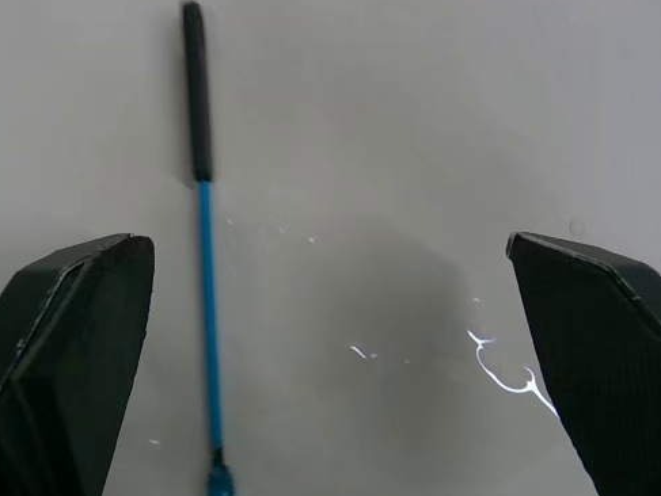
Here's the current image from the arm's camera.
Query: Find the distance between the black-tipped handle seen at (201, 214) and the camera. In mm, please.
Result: 107 mm.
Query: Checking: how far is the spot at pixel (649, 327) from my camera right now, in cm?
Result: 6.6 cm.
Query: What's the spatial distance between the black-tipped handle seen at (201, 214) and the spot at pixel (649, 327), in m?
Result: 0.078 m.
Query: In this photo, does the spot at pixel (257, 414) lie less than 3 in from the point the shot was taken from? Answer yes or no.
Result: No.
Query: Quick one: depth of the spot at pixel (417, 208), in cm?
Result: 11.1 cm.
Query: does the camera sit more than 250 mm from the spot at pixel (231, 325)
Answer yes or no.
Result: No.
